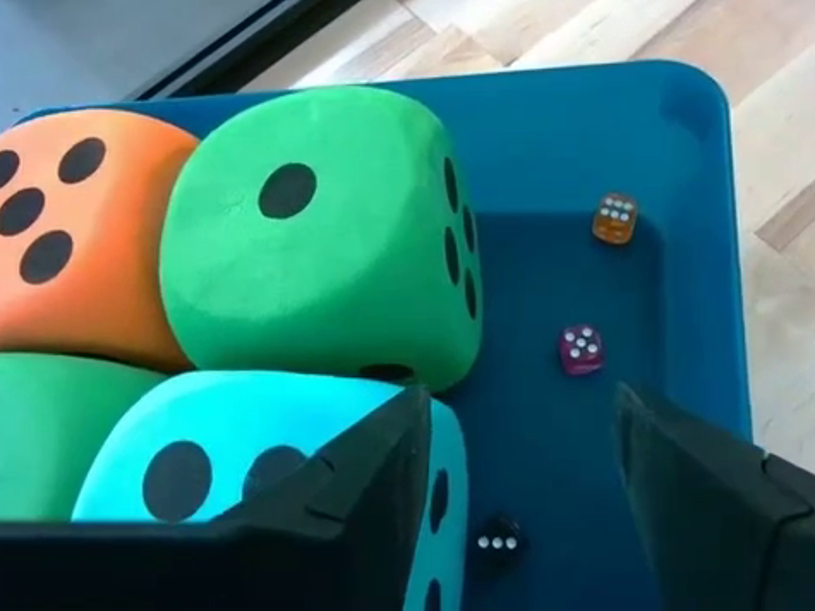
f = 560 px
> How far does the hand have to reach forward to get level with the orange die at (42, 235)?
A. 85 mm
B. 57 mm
B
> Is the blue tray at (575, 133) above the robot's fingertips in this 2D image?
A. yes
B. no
A
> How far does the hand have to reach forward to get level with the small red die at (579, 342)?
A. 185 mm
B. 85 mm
B
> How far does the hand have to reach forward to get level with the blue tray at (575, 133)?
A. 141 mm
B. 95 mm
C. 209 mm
B
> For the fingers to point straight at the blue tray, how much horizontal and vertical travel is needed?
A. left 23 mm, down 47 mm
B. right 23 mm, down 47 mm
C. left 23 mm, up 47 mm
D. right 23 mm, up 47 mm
D
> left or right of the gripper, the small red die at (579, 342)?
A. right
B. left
A
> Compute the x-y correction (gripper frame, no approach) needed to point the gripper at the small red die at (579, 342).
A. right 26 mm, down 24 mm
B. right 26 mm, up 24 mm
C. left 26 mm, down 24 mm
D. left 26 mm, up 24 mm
A
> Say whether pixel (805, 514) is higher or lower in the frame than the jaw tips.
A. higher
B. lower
B
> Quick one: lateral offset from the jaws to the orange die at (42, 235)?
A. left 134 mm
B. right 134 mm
A
